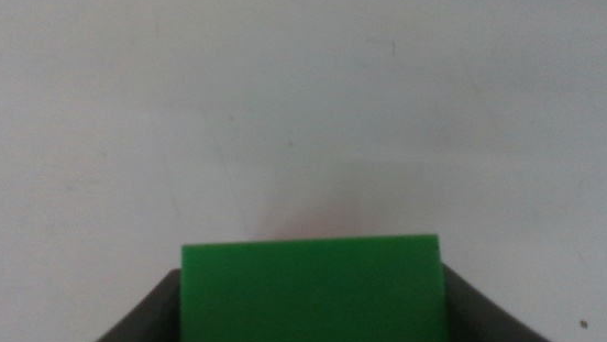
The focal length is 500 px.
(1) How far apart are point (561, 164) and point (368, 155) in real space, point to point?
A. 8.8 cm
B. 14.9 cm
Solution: A
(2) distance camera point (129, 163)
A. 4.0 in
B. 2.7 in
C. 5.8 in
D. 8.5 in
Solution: D
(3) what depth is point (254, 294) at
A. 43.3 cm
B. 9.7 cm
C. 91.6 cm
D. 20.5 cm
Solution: B
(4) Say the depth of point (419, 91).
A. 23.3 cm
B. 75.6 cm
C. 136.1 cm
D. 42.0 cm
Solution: A
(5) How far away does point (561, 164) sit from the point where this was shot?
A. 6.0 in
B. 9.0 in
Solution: B
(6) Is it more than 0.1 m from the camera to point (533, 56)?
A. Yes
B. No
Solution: A
